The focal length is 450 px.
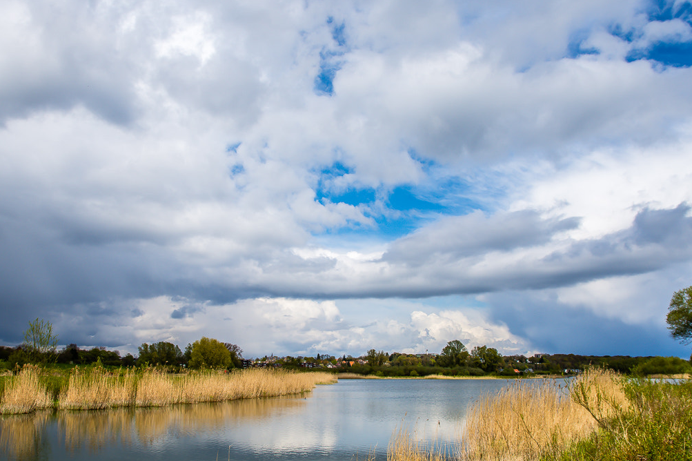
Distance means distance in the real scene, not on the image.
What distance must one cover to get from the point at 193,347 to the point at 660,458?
2746 inches

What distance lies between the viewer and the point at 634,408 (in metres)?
9.78

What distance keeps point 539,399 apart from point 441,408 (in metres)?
12.2

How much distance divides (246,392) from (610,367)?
19055 mm

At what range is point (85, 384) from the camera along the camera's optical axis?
18.6 meters

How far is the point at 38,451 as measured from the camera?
10.9m

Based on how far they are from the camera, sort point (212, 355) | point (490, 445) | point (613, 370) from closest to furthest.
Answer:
1. point (490, 445)
2. point (613, 370)
3. point (212, 355)

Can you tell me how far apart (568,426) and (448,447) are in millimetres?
3037

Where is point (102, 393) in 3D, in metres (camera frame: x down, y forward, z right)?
(7.16, 19.10, -10.71)

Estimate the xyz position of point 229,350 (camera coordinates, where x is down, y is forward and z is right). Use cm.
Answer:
(2096, 7671, -2030)

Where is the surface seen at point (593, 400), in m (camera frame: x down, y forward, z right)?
(4.59, 12.34, 6.61)

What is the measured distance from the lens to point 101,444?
1220cm

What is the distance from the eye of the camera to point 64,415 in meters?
16.7

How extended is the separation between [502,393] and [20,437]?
13526mm

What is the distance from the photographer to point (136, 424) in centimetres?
1588

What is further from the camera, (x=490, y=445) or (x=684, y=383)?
(x=684, y=383)

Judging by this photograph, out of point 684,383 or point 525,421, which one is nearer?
point 525,421

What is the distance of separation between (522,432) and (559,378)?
4.60 m

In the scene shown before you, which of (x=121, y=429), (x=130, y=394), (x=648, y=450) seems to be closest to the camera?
(x=648, y=450)

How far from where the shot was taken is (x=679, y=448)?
5903 mm

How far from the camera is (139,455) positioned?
1109 cm

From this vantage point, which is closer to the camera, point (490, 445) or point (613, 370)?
point (490, 445)

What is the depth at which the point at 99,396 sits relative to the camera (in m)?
19.0
